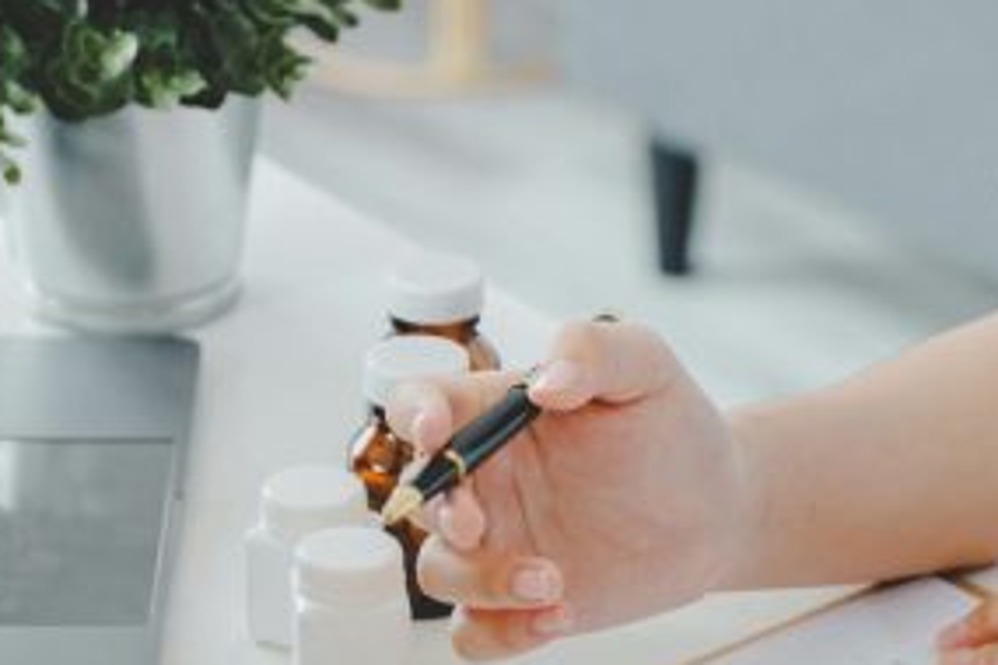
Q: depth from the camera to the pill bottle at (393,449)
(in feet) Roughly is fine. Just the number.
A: 5
